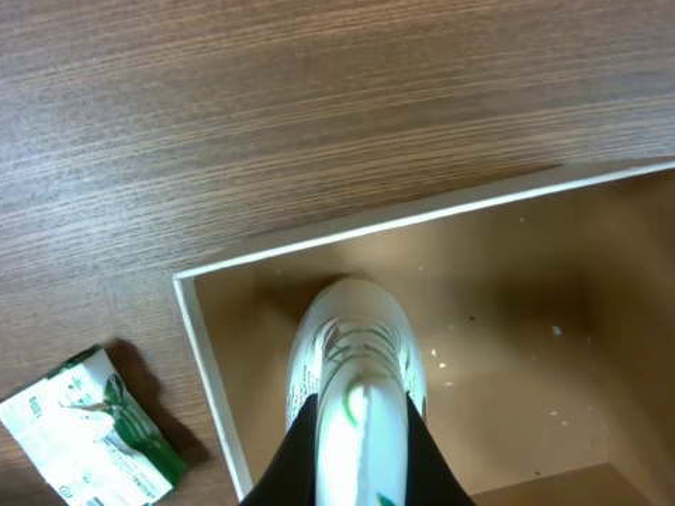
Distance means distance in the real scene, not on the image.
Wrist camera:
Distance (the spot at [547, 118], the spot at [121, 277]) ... 24.6 cm
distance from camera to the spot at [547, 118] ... 23.6 cm
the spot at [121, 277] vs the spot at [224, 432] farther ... the spot at [121, 277]
